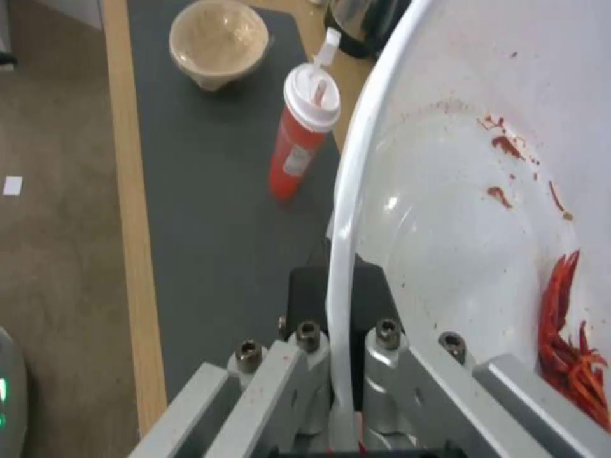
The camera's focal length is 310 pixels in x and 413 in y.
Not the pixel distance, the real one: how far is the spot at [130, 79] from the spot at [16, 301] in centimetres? 87.0
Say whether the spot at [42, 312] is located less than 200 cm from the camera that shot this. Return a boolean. true
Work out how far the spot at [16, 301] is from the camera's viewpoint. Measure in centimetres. 102.4
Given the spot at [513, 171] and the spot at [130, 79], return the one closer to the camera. spot at [513, 171]
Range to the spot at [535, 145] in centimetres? 18.4
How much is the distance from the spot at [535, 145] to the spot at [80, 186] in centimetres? 148.2
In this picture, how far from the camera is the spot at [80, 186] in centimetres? 122.8
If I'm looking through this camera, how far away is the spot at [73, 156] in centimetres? 126.1
